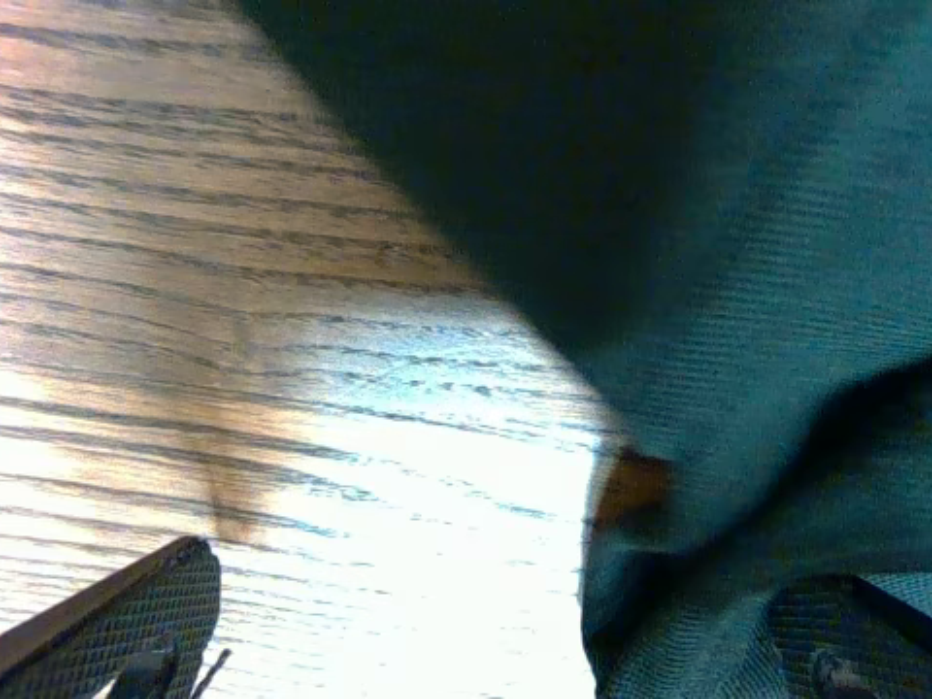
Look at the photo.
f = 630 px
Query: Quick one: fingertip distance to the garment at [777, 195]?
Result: 65 mm.
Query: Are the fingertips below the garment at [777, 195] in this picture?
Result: Yes.
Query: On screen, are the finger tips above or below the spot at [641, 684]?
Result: Above.
